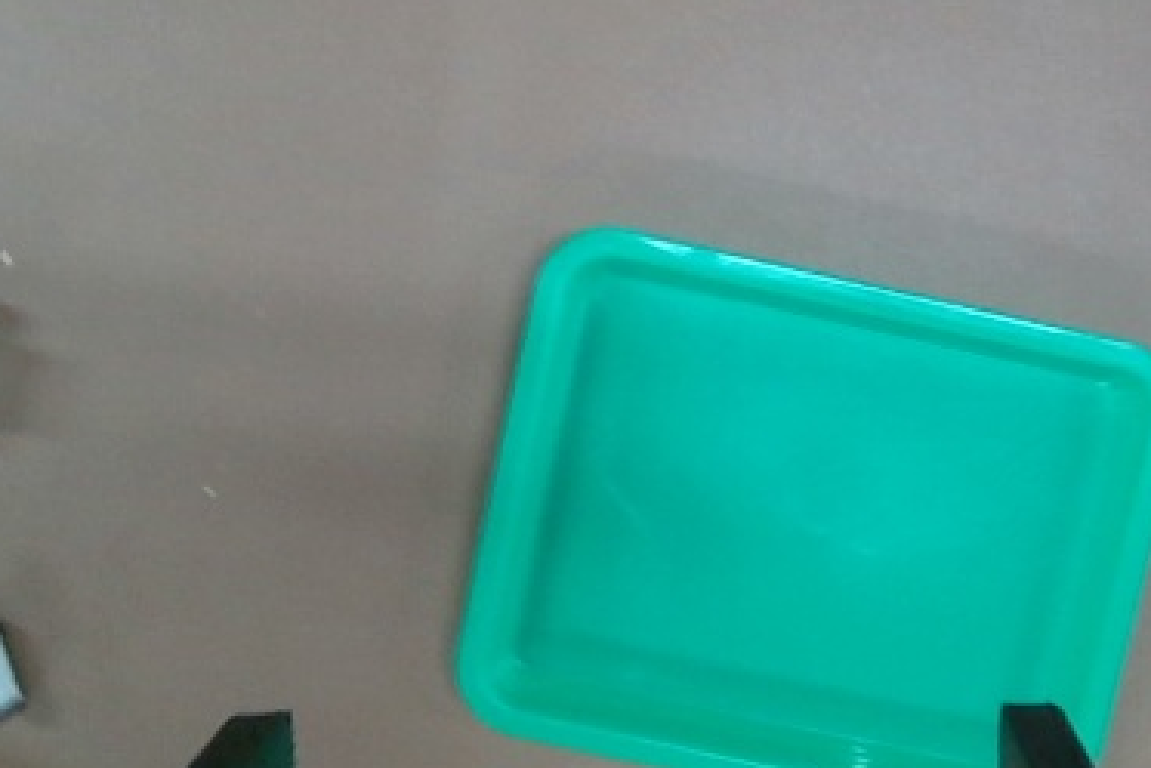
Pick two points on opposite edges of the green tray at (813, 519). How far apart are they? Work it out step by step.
Physical size ~ 33.1 cm
Edges: (498, 467), (1134, 608)
Apparent size = sqrt((1134 - 498)**2 + (608 - 467)**2) = 651 px
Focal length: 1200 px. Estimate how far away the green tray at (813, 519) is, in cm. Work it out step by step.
Depth = focal length * physical size / apparent size = 1200 * 33.1 / 651 = 61.0 cm
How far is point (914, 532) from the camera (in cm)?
62.8
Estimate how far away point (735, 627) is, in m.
0.63
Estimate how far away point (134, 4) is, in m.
0.61
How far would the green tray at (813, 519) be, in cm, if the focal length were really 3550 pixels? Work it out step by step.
Depth = focal length * physical size / apparent size = 3550 * 33.1 / 651 = 180.5 cm
